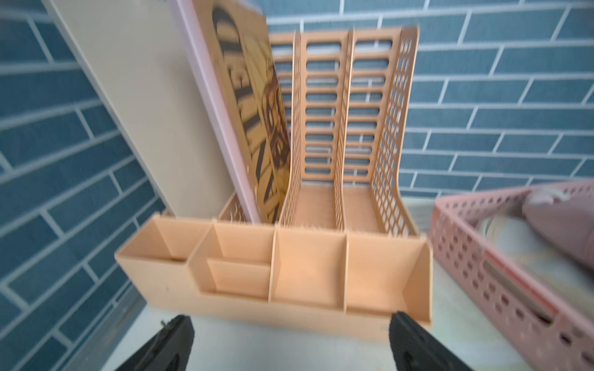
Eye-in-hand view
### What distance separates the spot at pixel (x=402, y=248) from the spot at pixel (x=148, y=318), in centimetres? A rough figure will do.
~31 cm.

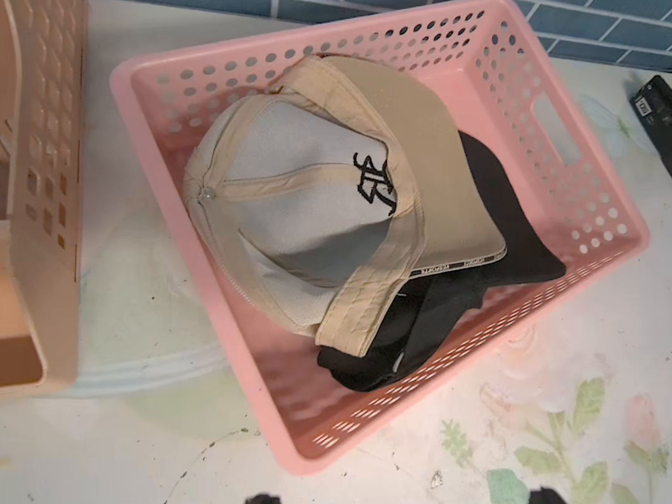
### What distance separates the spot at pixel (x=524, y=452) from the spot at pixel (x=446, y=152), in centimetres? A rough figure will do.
~25 cm.

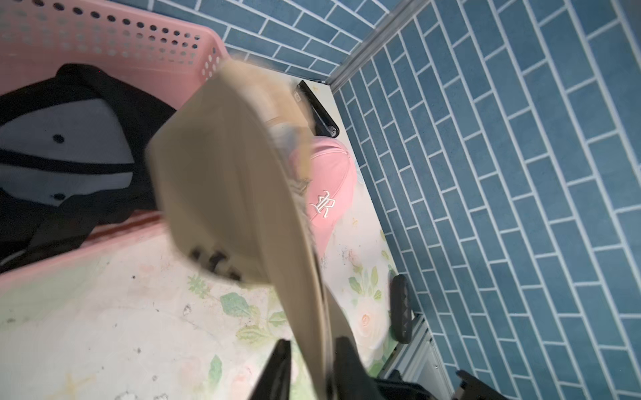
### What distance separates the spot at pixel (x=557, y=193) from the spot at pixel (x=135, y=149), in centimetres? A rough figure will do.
~73 cm.

